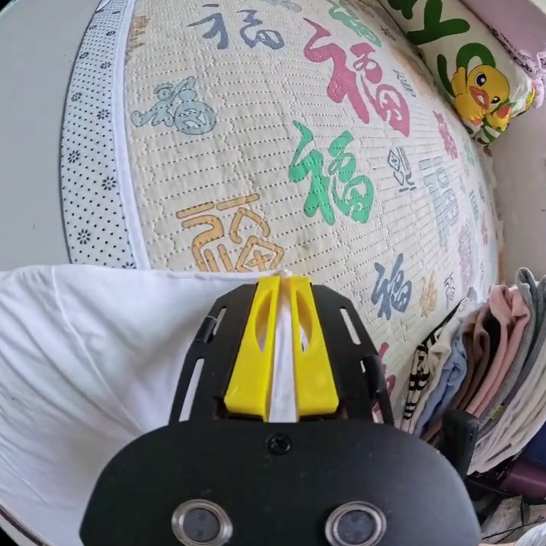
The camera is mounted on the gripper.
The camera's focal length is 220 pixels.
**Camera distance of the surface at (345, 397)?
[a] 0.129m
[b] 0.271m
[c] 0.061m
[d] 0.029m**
[c]

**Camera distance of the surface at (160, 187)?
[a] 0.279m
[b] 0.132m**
[b]

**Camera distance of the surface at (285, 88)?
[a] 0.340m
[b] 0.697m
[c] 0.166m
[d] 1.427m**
[c]

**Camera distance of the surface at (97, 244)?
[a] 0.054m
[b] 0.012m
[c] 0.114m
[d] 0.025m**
[c]

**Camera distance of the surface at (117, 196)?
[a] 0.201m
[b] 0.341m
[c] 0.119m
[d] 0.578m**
[c]

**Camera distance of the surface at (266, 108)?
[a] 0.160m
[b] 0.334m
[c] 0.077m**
[a]

